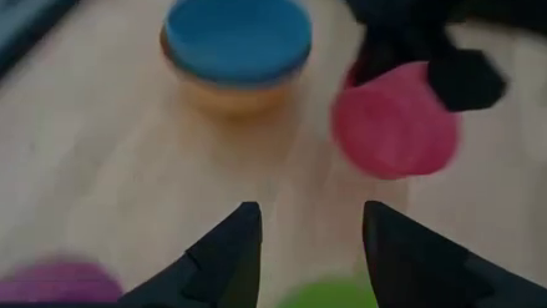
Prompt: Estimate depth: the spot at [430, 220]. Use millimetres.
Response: About 404 mm

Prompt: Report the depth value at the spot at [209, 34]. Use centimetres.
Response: About 46.2 cm

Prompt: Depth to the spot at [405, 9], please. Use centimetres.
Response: About 27.7 cm

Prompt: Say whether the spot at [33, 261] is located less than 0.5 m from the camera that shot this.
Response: Yes

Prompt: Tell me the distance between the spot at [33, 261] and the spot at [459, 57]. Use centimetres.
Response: About 38.3 cm

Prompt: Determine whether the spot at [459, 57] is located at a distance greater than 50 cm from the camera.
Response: No

